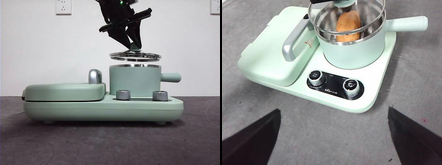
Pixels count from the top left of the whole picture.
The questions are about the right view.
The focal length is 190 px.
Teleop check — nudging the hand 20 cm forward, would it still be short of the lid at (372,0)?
Yes.
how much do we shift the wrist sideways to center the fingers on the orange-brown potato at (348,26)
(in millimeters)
Estimate: 31 mm right.
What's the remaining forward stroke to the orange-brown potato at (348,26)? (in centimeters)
The orange-brown potato at (348,26) is 29.5 cm ahead.
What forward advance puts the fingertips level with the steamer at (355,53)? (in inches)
10.4 in along the approach axis.
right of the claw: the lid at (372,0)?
Yes.
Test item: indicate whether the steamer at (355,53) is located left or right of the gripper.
Right for the steamer at (355,53).
